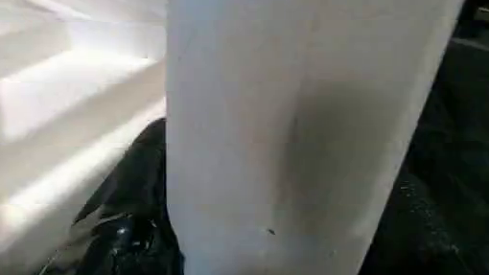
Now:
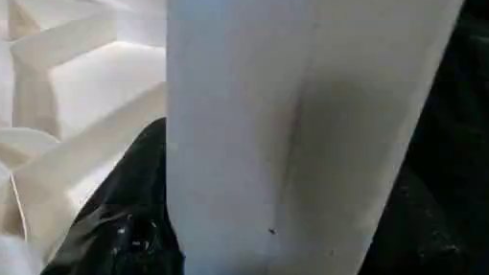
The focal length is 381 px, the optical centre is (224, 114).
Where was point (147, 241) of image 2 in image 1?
on the gripper
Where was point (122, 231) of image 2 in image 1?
on the gripper
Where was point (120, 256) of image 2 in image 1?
on the gripper
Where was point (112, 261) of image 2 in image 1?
on the gripper
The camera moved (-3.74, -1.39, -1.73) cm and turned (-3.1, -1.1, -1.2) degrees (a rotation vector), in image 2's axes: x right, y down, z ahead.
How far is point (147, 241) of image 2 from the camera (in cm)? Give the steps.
Match in image 1: it moves with the camera, so can't triangulate
Estimated depth: about 6.4 cm
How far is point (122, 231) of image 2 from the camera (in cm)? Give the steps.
Match in image 1: it moves with the camera, so can't triangulate
Estimated depth: about 6.2 cm
